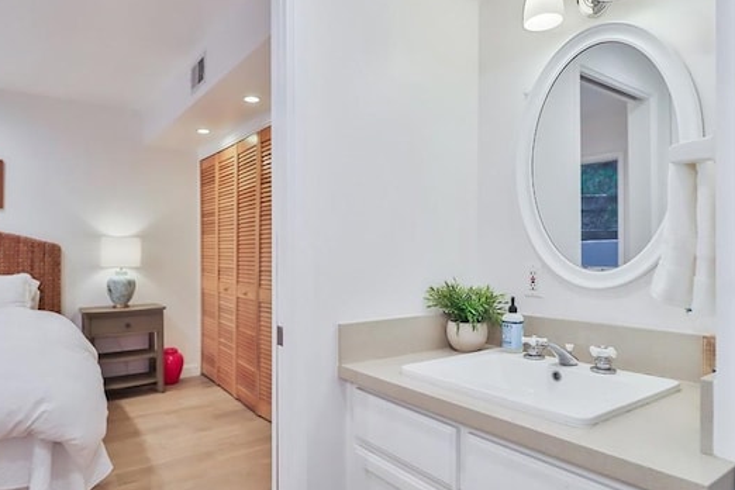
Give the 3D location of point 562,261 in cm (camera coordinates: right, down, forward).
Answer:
(72, 6, 172)

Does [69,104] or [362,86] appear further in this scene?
[69,104]

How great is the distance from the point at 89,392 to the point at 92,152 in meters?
2.66

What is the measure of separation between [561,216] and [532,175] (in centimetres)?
20

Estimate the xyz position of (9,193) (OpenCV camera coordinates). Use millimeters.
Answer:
(-2907, -416, 3535)

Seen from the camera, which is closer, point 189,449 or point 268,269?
point 189,449

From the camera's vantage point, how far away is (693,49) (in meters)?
1.45

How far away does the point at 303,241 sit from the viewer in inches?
57.2

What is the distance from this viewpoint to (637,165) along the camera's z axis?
1.58m

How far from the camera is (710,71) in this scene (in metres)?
1.42

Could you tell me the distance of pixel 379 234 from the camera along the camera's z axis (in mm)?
1654

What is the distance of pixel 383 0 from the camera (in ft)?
5.54

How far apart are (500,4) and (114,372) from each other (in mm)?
4055

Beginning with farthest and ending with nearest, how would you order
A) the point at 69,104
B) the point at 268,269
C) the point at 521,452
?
the point at 69,104, the point at 268,269, the point at 521,452

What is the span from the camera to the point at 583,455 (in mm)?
904

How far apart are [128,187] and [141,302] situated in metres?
1.06

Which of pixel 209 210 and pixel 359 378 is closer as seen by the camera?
pixel 359 378

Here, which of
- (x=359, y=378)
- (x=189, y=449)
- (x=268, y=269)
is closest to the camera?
(x=359, y=378)

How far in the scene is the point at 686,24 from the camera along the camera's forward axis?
1.46m

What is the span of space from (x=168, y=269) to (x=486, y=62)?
3.48 metres

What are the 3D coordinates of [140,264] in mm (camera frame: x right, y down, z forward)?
(-2065, 175, 3998)

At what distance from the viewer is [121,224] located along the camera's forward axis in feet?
13.2

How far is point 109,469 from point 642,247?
2.52m
